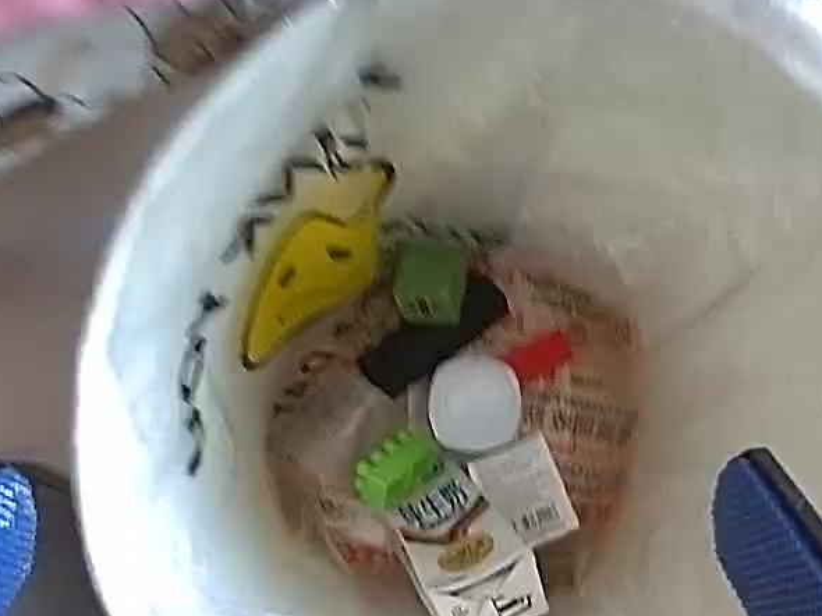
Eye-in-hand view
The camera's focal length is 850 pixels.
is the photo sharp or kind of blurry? it's kind of blurry, with soft edges and smeared print.
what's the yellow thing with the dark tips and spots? a flat, banana-like shape
Grasp planning: width of the white cap at (472, 402)? Use a full sentence. To fit around the white cap at (472, 402), the fingers should spread 4.9 cm.
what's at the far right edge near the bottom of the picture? it's a blue, ridged gripper finger with a dark edge.
Report the depth value at the white cap at (472, 402). Use a full sentence. The distance from the camera to the white cap at (472, 402) is 42.3 cm.
